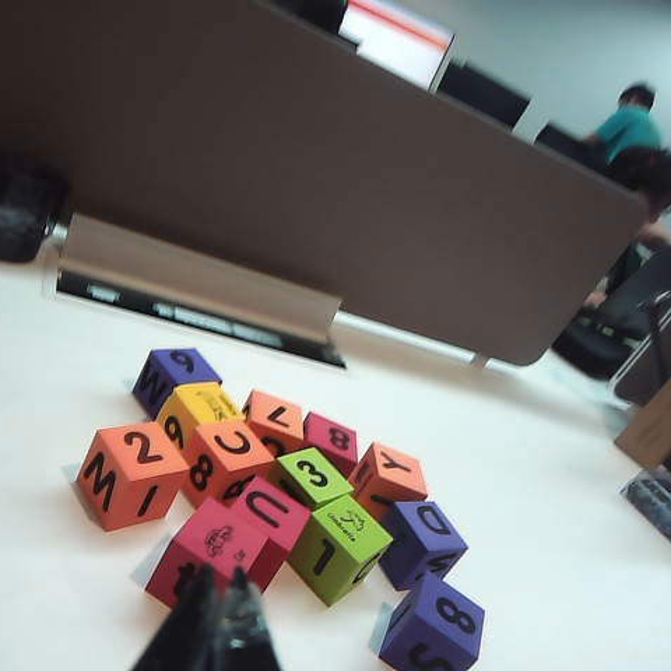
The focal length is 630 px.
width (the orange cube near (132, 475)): 8 centimetres
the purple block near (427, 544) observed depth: 50 centimetres
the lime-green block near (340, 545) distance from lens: 46 centimetres
